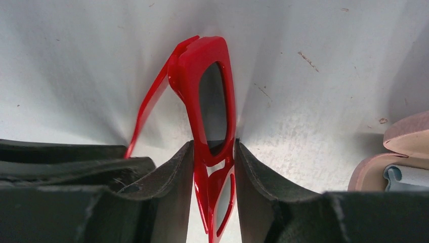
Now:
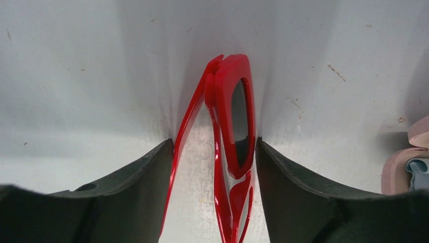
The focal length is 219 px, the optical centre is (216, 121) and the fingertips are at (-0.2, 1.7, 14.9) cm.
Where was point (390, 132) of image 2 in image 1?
[369, 133]
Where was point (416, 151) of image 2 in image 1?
[395, 157]
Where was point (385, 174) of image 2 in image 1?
[353, 177]
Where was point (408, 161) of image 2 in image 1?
[387, 167]
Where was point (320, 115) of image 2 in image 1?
[291, 106]
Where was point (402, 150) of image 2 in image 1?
[379, 154]
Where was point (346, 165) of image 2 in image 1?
[320, 162]
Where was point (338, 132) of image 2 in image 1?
[311, 127]
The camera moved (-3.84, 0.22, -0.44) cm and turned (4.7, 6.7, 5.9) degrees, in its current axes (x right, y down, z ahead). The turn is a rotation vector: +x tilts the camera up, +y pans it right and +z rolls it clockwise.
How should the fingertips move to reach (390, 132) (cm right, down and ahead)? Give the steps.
Match in image 1: (369, 133)
Lens distortion: small
Corrected for the turn = (369, 133) rotated by (-4.7, -6.7, -5.9) degrees = (336, 136)
Shift in x = 336 − 390 = -54 px
Pixels from centre = 336 − 216 = 120 px
Depth = (focal length × move right − pixels from centre × move ahead) ÷ shift = (219 × (-3.84) − 120 × (-0.44)) ÷ (-54) = (-840.96 − (-52.8)) ÷ (-54) = -788.16 ÷ (-54) = 14.6 cm
Right of the camera ≈ 11.8 cm
Down from the camera ≈ 0.7 cm
From the fingertips = (right, down, depth) − fingertips = (11.8, 0.7, 14.6) − (-0.2, 1.7, 14.9) = (12.0, -1.0, -0.3) cm
Between the fingers? no
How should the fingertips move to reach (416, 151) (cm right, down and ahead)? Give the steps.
Match in image 1: (395, 157)
Lens distortion: small
Corrected for the turn = (395, 157) rotated by (-4.7, -6.7, -5.9) degrees = (361, 156)
Shift in x = 361 − 416 = -55 px
Pixels from centre = 361 − 216 = 145 px
Depth = (focal length × move right − pixels from centre × move ahead) ÷ shift = (219 × (-3.84) − 145 × (-0.44)) ÷ (-55) = (-840.96 − (-63.8)) ÷ (-55) = -777.16 ÷ (-55) = 14.1 cm
Right of the camera ≈ 13.1 cm
Down from the camera ≈ 1.9 cm
From the fingertips = (right, down, depth) − fingertips = (13.1, 1.9, 14.1) − (-0.2, 1.7, 14.9) = (13.3, 0.2, -0.8) cm
Between the fingers? no
